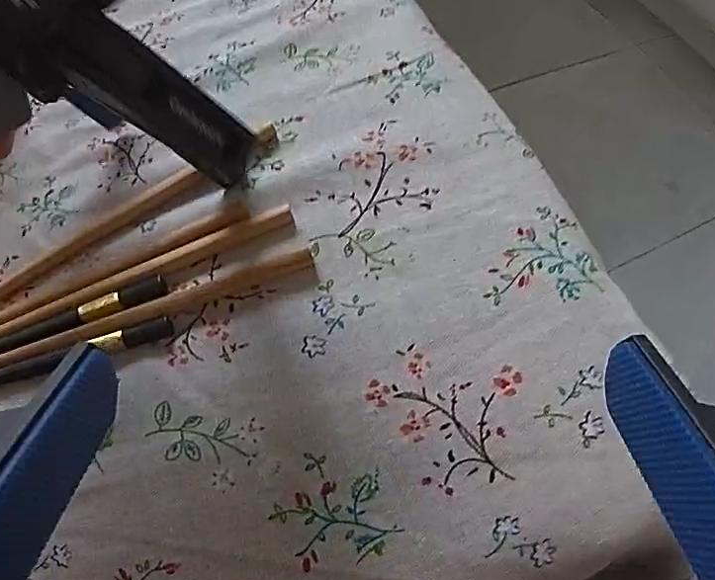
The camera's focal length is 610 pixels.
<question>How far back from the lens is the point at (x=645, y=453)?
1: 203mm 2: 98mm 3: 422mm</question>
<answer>2</answer>
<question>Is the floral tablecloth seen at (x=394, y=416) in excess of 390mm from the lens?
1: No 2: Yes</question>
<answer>1</answer>
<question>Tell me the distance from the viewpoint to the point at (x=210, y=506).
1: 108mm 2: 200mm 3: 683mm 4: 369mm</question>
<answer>2</answer>
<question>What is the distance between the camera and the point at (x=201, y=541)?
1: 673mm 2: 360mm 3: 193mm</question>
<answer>3</answer>
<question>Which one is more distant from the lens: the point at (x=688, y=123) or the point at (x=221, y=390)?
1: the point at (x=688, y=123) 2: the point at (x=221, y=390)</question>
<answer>1</answer>
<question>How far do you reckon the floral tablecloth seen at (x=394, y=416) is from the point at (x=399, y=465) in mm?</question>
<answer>18mm</answer>
